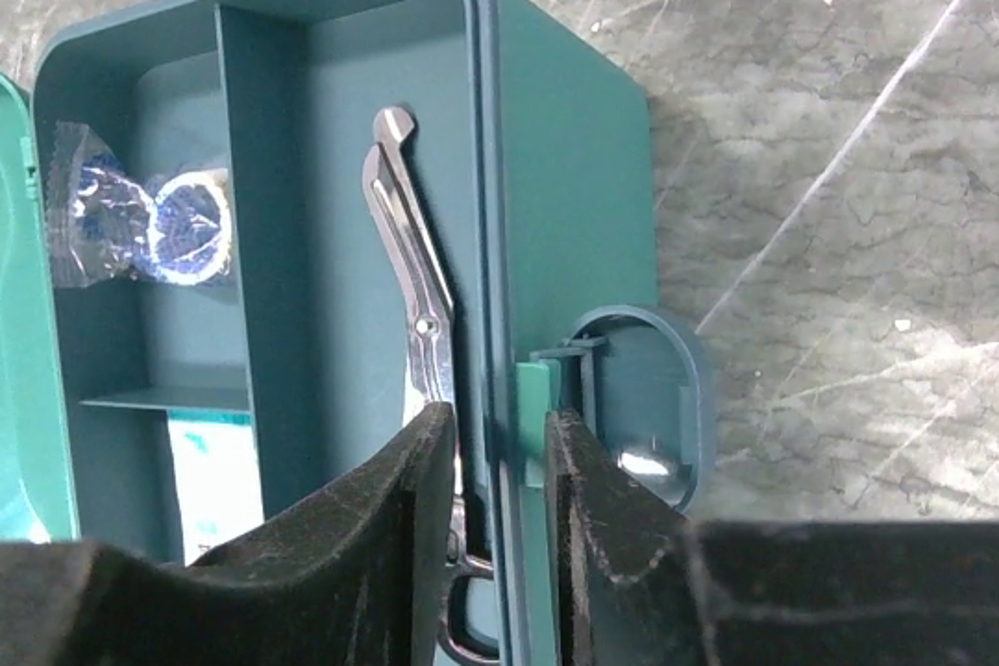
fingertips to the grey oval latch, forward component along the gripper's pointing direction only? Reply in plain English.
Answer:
Approx. 1.0 cm.
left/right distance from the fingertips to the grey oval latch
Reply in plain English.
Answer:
Roughly 2.7 cm right for the grey oval latch.
